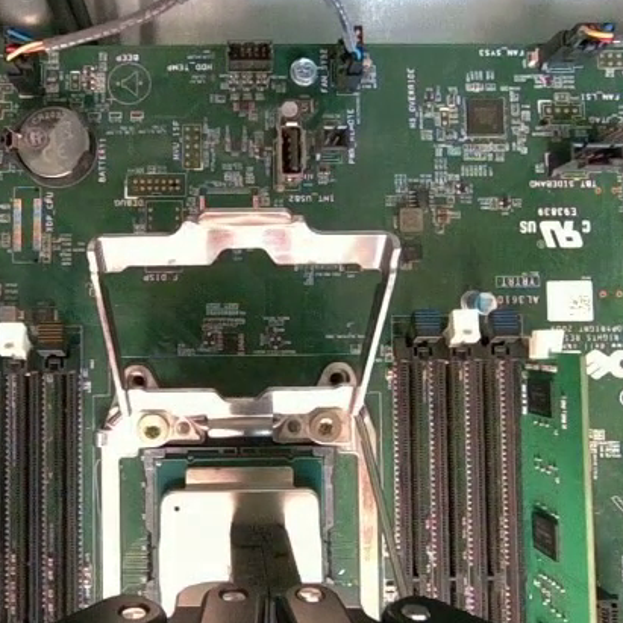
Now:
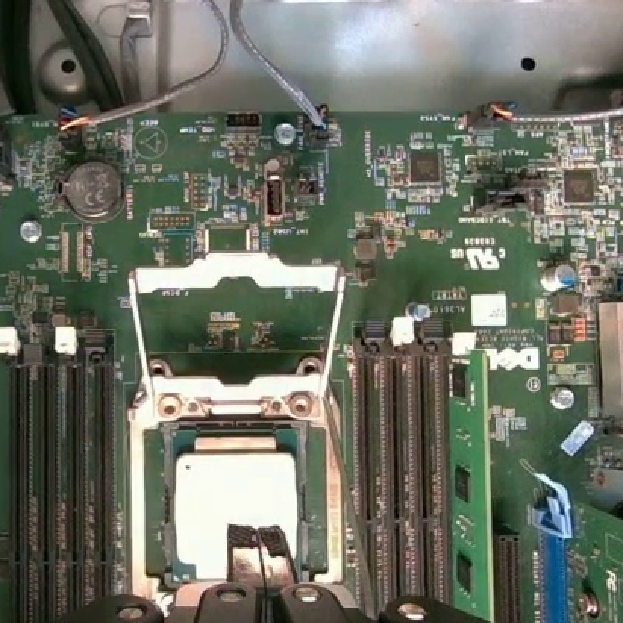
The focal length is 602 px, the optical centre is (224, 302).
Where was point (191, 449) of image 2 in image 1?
[181, 484]
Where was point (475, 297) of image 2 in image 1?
[551, 284]
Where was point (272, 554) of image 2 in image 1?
out of view
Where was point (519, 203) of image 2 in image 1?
[613, 160]
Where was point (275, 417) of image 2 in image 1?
[291, 441]
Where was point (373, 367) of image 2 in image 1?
[420, 375]
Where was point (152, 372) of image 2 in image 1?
[129, 381]
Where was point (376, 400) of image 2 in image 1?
[424, 419]
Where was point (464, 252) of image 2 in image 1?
[537, 225]
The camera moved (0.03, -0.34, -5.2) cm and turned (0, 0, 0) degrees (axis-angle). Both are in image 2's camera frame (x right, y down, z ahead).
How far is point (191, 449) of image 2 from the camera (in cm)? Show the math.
Same point in image 1: (181, 484)
Lens distortion: small
Corrected for the turn = (181, 484) rotated by (0, 0, 0) degrees = (181, 484)
Parallax in y = 484 - 449 = 35 px
Pixels from centre = 484 - 302 = 182 px
Depth = (focal length × move down - pixels from centre × move ahead) / parallax = (602 × (-0.34) - 182 × (-5.2)) / 35 = (-204.68 - (-946.4)) / 35 = 741.72 / 35 = 21.2 cm
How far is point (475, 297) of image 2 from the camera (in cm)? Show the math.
Same point in image 1: (551, 284)
Lens distortion: small
Corrected for the turn = (551, 284) rotated by (0, 0, 0) degrees = (551, 284)
Parallax in x = 551 - 475 = 76 px
Pixels from centre = 551 - 224 = 327 px
Depth = (focal length × move right - pixels from centre × move ahead) / parallax = (602 × 0.03 - 327 × (-5.2)) / 76 = (18.06 - (-1700.4)) / 76 = 1718.46 / 76 = 22.6 cm
